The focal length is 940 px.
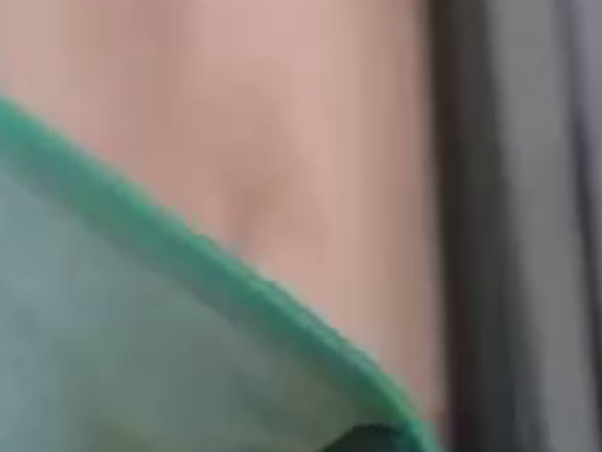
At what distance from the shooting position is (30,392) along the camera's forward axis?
0.20m

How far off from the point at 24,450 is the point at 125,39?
114 millimetres

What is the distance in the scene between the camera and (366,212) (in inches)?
12.03

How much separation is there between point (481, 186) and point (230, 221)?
0.323 feet

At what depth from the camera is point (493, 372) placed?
30.4 centimetres

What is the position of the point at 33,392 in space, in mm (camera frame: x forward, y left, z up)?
(203, 54, -35)

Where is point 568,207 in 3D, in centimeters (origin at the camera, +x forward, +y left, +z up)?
(188.2, -55.2, 4.0)

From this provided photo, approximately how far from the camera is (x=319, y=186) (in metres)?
0.29

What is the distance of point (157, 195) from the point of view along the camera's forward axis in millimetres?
257

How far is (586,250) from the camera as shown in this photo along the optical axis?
1887 millimetres

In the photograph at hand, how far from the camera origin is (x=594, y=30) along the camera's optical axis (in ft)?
6.90

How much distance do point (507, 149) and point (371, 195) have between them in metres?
0.06

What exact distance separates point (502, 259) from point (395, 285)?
0.134ft

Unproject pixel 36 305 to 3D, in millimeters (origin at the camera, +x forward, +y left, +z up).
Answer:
(209, 54, -17)

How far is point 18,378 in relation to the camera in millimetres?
203

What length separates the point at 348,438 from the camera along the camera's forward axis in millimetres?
99

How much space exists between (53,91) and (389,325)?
0.12 meters
